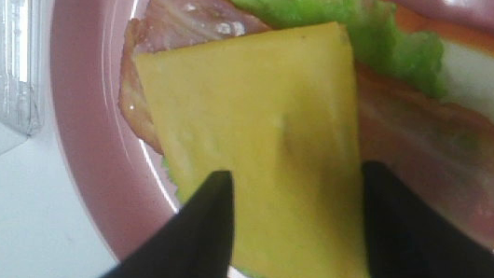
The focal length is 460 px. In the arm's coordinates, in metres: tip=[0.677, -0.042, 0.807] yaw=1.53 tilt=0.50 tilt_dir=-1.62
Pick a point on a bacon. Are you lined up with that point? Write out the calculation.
Bacon: pixel (467, 166)
Going straight down, the gripper lands at: (297, 191)
Error right in the image: about 0.039 m
Error up in the image: about 0.007 m
Image right, in the arm's axes = (cos(yaw), sin(yaw)) = (cos(1.53), sin(1.53)) = (0.041, 0.999)
Image up, in the arm's axes = (-sin(yaw), cos(yaw)) = (-0.999, 0.041)
Move = error right * image right + error up * image up = 0.039 * (0.041, 0.999) + 0.007 * (-0.999, 0.041) = (-0.005, 0.039) m
Target = tip + move = (0.677, -0.042) + (-0.005, 0.039) = (0.672, -0.003) m
Length of the move = sqrt((-0.005)^2 + 0.039^2) = 0.039 m
Lined up (within 0.02 m)? 0.039 >= 0.02, so no
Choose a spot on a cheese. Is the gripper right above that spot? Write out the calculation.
Cheese: pixel (260, 105)
Going straight down, the gripper lands at: (297, 191)
Error right in the image: about -0.014 m
Error up in the image: about 0.020 m
Image right, in the arm's axes = (cos(yaw), sin(yaw)) = (cos(1.53), sin(1.53)) = (0.041, 0.999)
Image up, in the arm's axes = (-sin(yaw), cos(yaw)) = (-0.999, 0.041)
Move = error right * image right + error up * image up = -0.014 * (0.041, 0.999) + 0.020 * (-0.999, 0.041) = (-0.021, -0.013) m
Target = tip + move = (0.677, -0.042) + (-0.021, -0.013) = (0.656, -0.055) m
Length of the move = sqrt((-0.021)^2 + (-0.013)^2) = 0.025 m
Lined up (within 0.02 m)? 0.025 >= 0.02, so no
